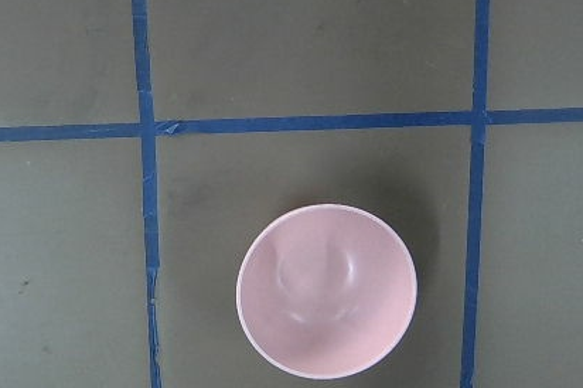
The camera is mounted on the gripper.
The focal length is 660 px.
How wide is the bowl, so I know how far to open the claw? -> 11.8 cm
